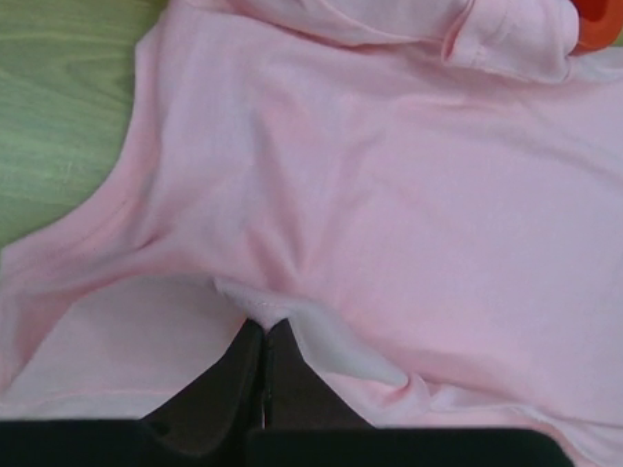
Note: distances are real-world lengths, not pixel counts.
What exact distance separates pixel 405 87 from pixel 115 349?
216 millimetres

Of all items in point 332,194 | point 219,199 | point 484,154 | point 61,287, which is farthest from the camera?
point 484,154

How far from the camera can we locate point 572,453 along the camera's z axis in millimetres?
375

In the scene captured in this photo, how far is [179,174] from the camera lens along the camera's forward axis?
0.879ft

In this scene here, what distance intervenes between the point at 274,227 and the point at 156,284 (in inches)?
2.88

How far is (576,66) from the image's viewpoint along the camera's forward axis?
365 millimetres

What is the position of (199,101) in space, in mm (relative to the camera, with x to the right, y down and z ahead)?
(-55, -64, 264)

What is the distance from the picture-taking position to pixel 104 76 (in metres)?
0.26

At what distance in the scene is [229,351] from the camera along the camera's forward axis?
0.11 metres

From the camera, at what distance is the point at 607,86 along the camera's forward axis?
0.38 m

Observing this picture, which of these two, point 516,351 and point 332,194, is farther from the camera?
point 516,351

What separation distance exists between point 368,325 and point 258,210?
9.7 centimetres

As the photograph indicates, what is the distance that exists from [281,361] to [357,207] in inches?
8.51

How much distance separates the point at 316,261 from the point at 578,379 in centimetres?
22.1

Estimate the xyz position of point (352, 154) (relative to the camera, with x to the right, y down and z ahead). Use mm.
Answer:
(23, -45, 312)

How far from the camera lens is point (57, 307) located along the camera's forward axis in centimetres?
25.3

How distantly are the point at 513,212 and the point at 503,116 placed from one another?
0.06 m

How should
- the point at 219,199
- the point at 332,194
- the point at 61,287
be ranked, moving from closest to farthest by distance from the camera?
the point at 61,287 → the point at 219,199 → the point at 332,194

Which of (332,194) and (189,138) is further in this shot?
(332,194)

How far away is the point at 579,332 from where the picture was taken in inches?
15.09

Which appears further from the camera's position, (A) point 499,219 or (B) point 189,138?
(A) point 499,219

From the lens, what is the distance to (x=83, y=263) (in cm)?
26.0

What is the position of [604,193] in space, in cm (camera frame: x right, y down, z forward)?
(20.4, -2.8, 38.4)
